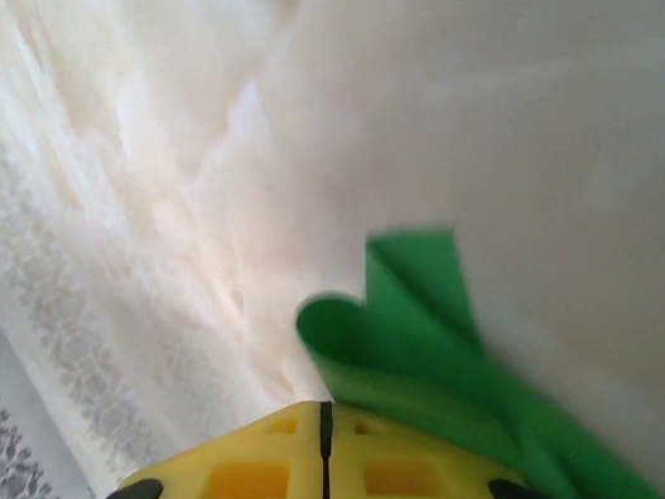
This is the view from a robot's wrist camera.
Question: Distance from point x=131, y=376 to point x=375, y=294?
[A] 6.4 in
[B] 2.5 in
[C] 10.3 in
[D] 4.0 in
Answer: [A]

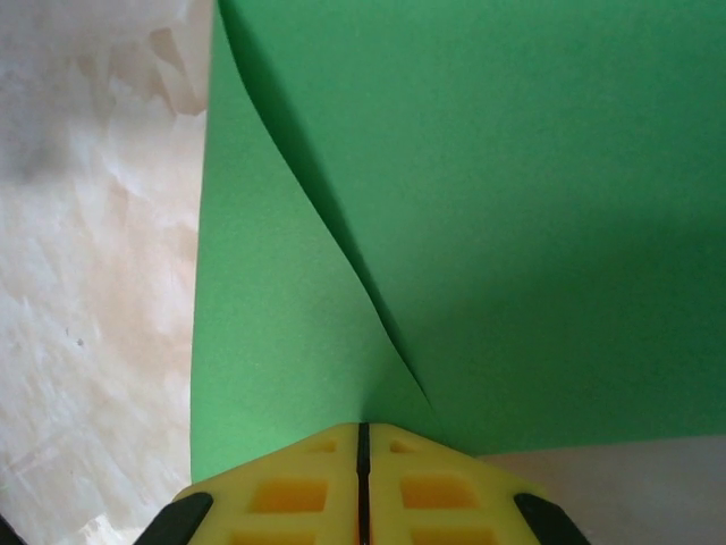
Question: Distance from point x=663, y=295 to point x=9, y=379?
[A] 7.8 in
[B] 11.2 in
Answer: [B]

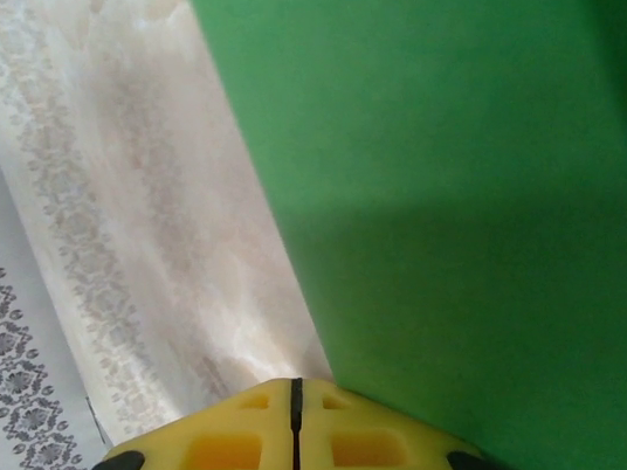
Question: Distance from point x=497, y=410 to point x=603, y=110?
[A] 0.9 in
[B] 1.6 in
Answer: [B]

